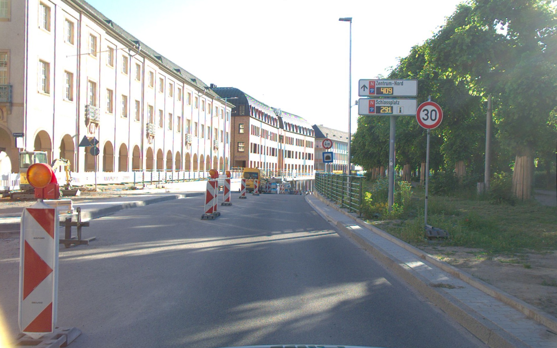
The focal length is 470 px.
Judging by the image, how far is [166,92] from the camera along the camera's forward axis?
57405 millimetres

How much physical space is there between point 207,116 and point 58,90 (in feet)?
141

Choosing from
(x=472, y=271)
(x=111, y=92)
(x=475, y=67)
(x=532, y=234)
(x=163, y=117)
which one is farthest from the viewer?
(x=163, y=117)

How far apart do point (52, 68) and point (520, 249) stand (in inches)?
1260

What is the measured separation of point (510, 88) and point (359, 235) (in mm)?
9513

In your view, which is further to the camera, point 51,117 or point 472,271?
point 51,117

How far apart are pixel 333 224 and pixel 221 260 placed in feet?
23.4

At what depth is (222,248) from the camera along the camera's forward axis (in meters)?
9.39

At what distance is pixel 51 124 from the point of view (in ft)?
106

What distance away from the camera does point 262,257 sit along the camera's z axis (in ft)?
27.6

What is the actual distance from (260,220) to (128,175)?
109ft

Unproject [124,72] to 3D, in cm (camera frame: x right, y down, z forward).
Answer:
(-1545, -916, 4564)

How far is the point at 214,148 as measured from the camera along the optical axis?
79280 millimetres

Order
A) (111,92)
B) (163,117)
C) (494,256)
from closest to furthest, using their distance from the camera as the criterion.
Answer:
(494,256) → (111,92) → (163,117)

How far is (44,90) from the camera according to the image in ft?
104

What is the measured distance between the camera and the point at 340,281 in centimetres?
676

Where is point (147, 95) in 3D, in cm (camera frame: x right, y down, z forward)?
(-1479, -786, 5110)

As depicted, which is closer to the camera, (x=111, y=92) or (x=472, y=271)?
(x=472, y=271)

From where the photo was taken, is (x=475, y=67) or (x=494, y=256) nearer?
(x=494, y=256)

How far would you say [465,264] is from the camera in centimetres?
731

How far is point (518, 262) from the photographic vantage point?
25.0 feet

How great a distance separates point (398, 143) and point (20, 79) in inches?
977

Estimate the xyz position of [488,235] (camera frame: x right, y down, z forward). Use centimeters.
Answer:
(458, 137, 1043)
